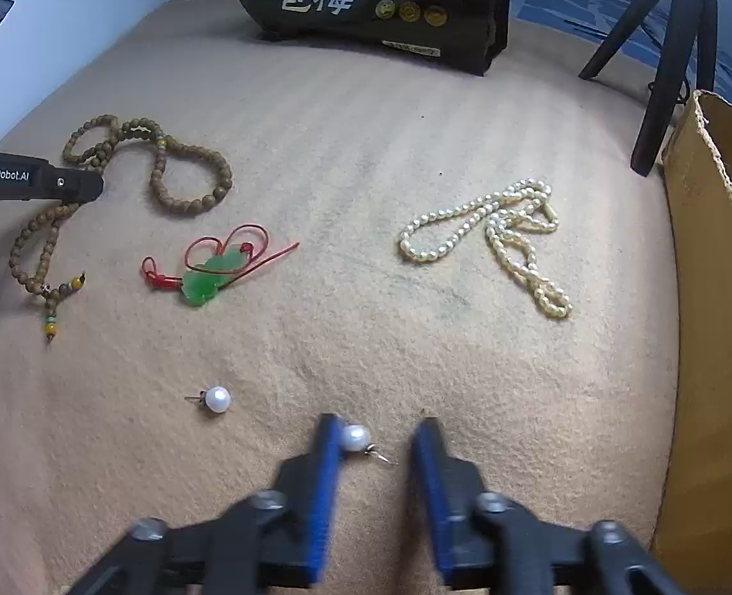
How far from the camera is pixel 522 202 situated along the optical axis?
6.94 inches

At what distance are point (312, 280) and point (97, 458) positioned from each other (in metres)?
0.11

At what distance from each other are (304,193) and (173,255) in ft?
0.22

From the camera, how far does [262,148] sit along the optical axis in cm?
20.4

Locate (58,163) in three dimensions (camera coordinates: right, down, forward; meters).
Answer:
(-0.240, -0.110, 0.226)

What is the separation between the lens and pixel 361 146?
20.0 cm

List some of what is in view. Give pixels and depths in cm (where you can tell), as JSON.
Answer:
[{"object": "white pearl earring", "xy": [355, 438], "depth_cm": 11.6}, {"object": "tripod", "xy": [677, 40]}, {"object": "open cardboard box", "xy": [715, 328]}, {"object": "cream pearl necklace", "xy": [504, 238]}]

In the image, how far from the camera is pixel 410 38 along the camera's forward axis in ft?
0.82

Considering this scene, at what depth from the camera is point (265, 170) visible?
0.19 metres

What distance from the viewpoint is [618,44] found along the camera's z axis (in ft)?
0.73

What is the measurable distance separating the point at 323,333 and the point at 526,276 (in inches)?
3.26

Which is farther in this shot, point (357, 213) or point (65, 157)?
point (65, 157)

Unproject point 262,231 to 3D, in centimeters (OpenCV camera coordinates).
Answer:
(-4.6, -2.9, 16.9)

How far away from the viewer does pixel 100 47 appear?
1.190ft

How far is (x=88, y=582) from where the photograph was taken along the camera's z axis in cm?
4.0

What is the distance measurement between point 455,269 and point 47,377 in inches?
7.42

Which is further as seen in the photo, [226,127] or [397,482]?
[226,127]

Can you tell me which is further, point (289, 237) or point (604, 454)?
point (289, 237)
